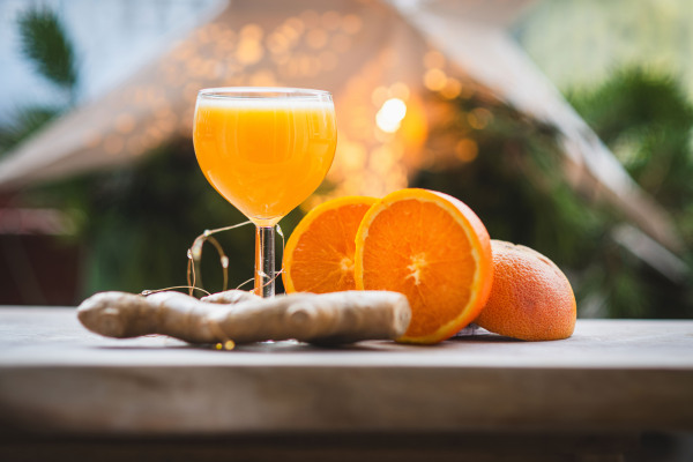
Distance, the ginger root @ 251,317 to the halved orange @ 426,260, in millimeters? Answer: 99 mm.
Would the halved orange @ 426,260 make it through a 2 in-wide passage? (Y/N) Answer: N.
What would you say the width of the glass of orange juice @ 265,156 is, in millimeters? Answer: 72 mm.
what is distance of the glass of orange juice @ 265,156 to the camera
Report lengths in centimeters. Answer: 63.1 cm.
